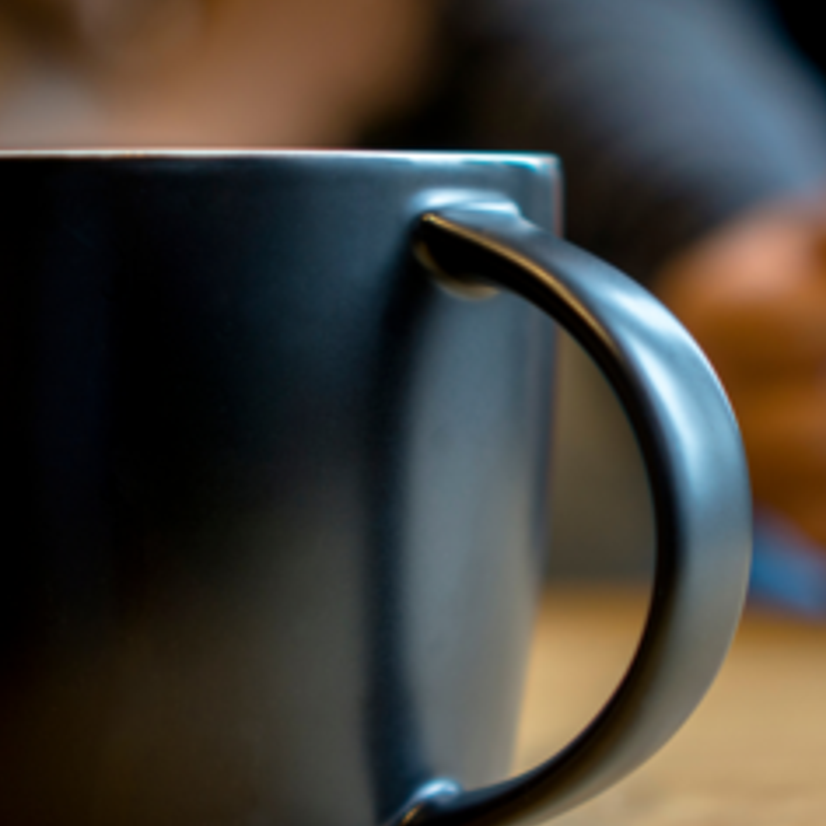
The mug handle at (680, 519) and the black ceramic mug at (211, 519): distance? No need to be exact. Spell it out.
six centimetres
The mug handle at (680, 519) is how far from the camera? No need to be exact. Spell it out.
thirty-two centimetres
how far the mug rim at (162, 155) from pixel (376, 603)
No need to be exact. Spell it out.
six centimetres
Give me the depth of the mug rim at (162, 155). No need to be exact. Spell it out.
thirty-three centimetres
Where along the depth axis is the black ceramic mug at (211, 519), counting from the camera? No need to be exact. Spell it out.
thirty-three centimetres
